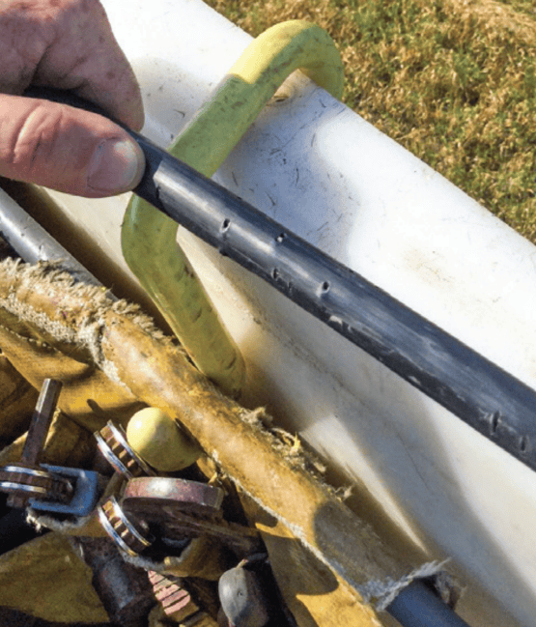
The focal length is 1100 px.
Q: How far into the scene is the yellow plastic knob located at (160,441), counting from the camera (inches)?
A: Its depth is about 15.9 in.
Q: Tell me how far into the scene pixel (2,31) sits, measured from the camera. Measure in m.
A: Pixel (2,31) sits about 0.352 m away.
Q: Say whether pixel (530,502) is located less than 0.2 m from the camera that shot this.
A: Nope
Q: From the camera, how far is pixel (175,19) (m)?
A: It's about 0.431 m away.
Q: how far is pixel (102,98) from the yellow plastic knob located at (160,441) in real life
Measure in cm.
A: Somewhere around 12.6 cm.
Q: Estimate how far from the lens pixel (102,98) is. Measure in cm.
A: It's about 36.0 cm away.
